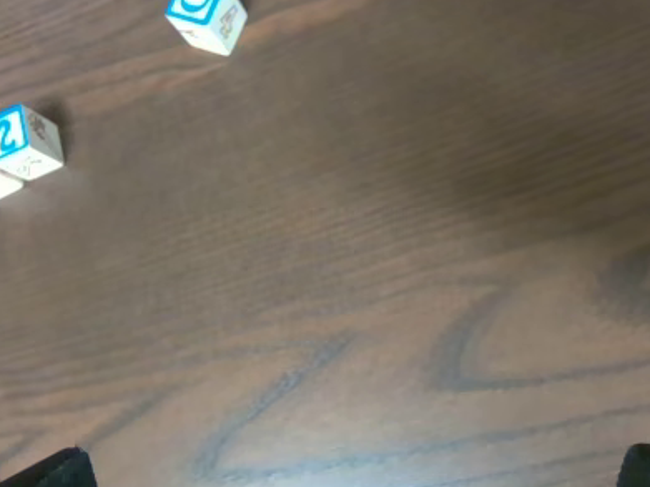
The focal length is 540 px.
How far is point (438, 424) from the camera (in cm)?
26.9
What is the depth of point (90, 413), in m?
0.310
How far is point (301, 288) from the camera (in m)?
0.294
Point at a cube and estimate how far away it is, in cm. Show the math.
Pixel: (24, 145)
Endpoints: (12, 107), (31, 180)
Apparent size = sqrt((31 - 12)^2 + (180 - 107)^2) = 75 px
Actual size: about 4.4 cm
Depth = focal length * actual size / apparent size = 540 * 4.4 / 75 = 31.7 cm
